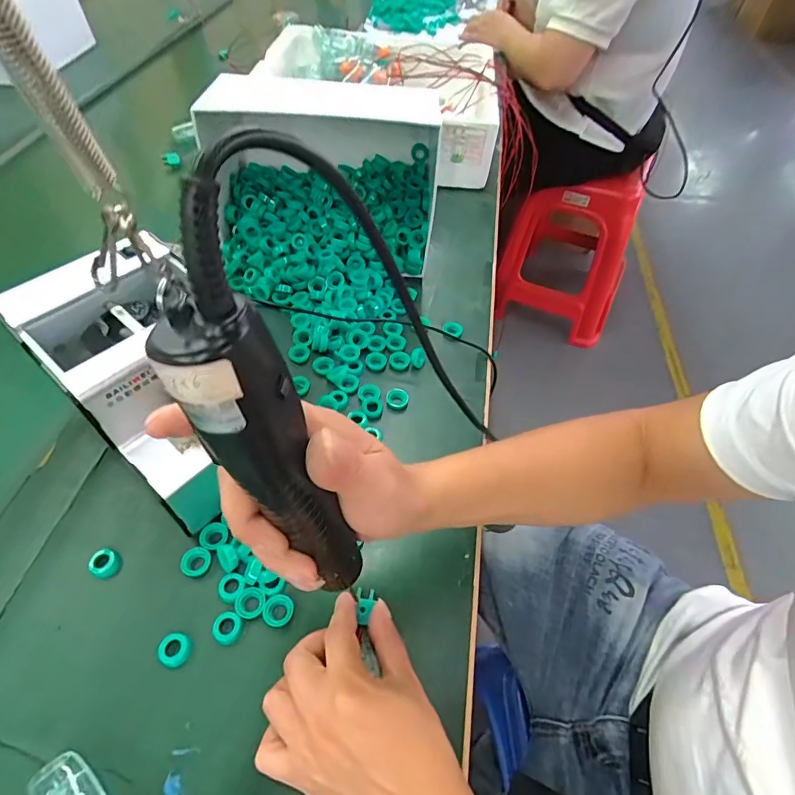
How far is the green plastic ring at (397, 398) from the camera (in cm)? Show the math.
Endpoints: (385, 399), (409, 399)
True span ~ 2.4 cm
Span in the image = 409 - 385 = 24 px
Focal length ~ 470 px
Distance = focal length * true span / span in the image = 470 * 2.4 / 24 = 47.0 cm
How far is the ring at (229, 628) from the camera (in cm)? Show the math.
Endpoints: (228, 611), (228, 645)
True span ~ 2.6 cm
Span in the image = 645 - 611 = 34 px
Distance = focal length * true span / span in the image = 470 * 2.6 / 34 = 35.9 cm
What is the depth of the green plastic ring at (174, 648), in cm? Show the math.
Endpoints: (174, 632), (174, 669)
True span ~ 2.7 cm
Span in the image = 669 - 632 = 37 px
Distance = focal length * true span / span in the image = 470 * 2.7 / 37 = 34.3 cm
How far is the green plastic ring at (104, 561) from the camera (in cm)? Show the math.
Endpoints: (87, 563), (122, 563)
True span ~ 2.7 cm
Span in the image = 122 - 87 = 35 px
Distance = focal length * true span / span in the image = 470 * 2.7 / 35 = 36.3 cm
